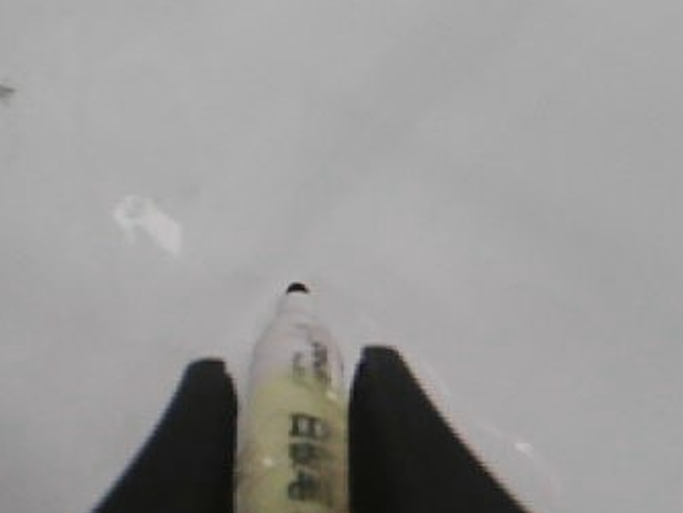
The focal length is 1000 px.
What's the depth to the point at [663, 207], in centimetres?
Approximately 19.0 centimetres
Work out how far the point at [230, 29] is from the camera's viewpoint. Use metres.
Approximately 0.224 metres
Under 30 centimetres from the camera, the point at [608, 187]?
Yes
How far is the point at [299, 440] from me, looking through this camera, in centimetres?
Approximately 10.2 centimetres
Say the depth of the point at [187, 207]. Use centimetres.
Approximately 22.0 centimetres
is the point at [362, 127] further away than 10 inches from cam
No
